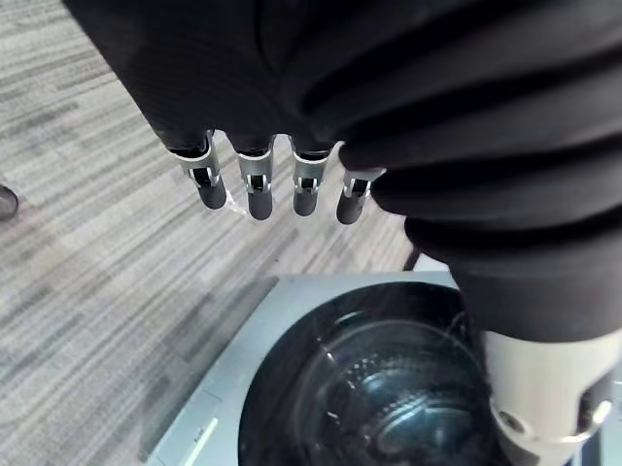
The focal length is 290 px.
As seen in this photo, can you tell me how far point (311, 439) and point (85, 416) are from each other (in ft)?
1.377

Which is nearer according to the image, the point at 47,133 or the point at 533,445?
the point at 533,445

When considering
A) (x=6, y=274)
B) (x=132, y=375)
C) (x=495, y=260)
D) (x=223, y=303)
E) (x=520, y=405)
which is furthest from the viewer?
(x=223, y=303)

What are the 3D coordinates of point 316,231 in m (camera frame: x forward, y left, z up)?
(1.034, 0.004, 0.041)

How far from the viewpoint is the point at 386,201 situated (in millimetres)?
74

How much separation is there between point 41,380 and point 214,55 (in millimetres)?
683

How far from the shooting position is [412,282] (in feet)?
1.797

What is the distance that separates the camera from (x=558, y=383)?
0.085 meters

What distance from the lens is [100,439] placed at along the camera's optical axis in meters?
0.547

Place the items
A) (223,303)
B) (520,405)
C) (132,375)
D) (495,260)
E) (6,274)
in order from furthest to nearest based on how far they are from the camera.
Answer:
(223,303) > (132,375) > (6,274) > (520,405) > (495,260)

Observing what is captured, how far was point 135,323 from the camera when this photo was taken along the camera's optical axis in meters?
0.604

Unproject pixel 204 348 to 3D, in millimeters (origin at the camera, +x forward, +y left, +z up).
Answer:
(709, 273, -255)

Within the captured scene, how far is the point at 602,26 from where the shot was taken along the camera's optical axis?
3.5cm

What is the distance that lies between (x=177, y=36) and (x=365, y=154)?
41 millimetres

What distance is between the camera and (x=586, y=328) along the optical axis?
0.067 meters

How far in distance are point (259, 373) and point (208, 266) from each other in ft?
0.992

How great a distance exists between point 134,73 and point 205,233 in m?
0.712

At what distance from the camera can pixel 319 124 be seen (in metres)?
0.066

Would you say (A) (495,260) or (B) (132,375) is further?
(B) (132,375)

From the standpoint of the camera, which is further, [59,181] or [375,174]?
[59,181]

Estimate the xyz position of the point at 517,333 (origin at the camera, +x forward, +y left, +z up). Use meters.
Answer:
(0.075, -0.052, -0.023)

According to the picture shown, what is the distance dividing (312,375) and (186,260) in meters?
0.392

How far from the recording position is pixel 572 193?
38 millimetres
